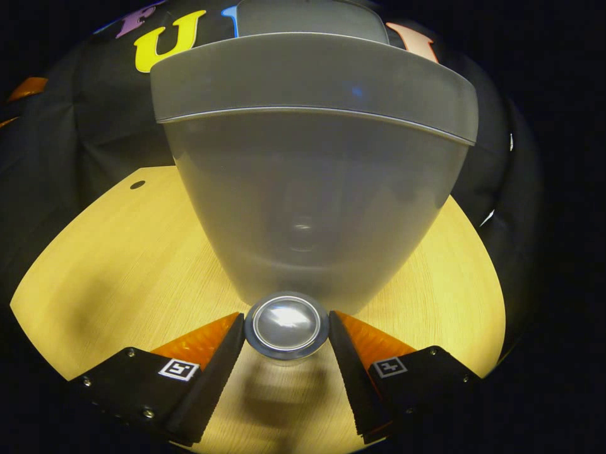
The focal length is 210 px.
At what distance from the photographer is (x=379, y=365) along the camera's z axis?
65 millimetres

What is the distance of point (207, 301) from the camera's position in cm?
23.3

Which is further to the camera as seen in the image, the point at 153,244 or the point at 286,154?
the point at 153,244

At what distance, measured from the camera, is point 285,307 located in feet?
0.436

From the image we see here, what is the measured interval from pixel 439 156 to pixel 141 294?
0.378 m

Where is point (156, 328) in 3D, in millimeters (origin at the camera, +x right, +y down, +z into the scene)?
(-194, 155, 185)

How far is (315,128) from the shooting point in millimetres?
72

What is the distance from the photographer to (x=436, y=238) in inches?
14.19

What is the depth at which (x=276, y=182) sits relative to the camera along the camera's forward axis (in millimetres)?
94

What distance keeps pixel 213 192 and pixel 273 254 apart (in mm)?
61

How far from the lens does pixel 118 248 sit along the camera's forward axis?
27.7cm

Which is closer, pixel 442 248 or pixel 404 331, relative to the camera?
pixel 404 331

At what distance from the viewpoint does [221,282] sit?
0.260 m

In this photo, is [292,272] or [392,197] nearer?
[392,197]

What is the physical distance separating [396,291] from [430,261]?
0.112 m

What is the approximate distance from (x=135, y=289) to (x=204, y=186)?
278 mm

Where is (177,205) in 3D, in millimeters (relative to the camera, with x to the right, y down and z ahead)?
(-277, -56, 386)
